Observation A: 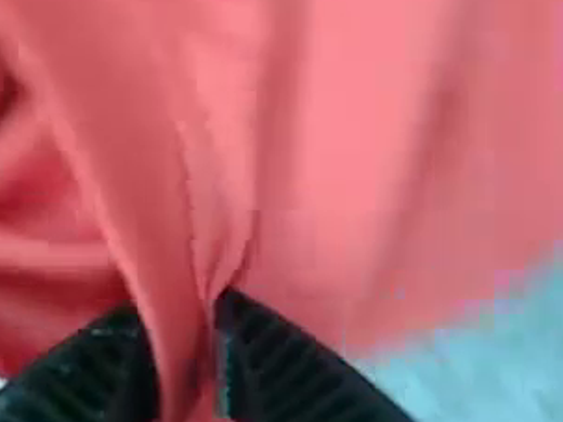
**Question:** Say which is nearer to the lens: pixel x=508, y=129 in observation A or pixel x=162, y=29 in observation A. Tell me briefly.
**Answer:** pixel x=162, y=29 in observation A

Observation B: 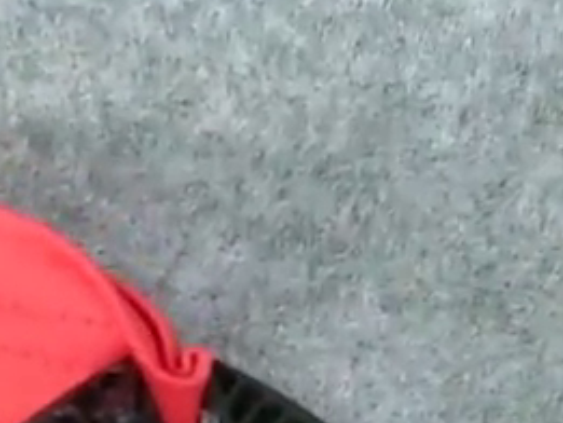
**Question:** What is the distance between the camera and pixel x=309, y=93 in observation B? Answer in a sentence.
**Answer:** It's roughly 5.9 inches from the lens.

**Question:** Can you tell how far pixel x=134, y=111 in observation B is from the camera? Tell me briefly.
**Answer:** Maybe 5.7 inches.

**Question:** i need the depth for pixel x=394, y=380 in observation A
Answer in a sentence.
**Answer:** The camera is 8.1 inches from pixel x=394, y=380 in observation A.

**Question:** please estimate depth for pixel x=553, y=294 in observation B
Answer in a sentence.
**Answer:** Its depth is about 6.4 inches.

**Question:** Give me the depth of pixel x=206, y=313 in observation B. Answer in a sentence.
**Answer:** It's roughly 6.0 inches from the lens.

